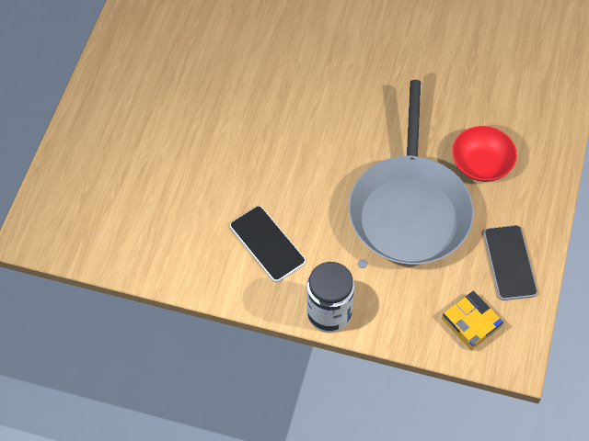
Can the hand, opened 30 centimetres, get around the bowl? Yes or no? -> yes
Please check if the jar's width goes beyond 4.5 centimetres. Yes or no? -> yes
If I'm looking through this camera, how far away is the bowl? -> 227 centimetres
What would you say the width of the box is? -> 8 centimetres
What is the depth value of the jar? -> 197 centimetres
